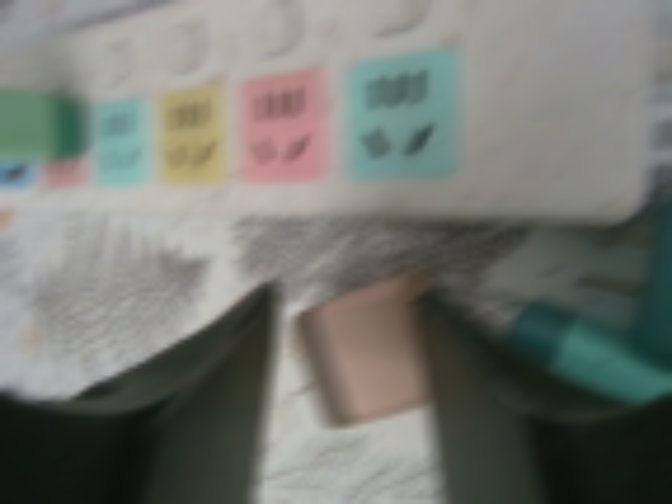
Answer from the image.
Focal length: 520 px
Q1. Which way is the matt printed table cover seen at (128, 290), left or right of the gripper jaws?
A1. left

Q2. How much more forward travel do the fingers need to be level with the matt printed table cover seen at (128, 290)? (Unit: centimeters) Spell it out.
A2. seven centimetres

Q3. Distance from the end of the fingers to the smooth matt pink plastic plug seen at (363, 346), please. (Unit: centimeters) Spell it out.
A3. two centimetres

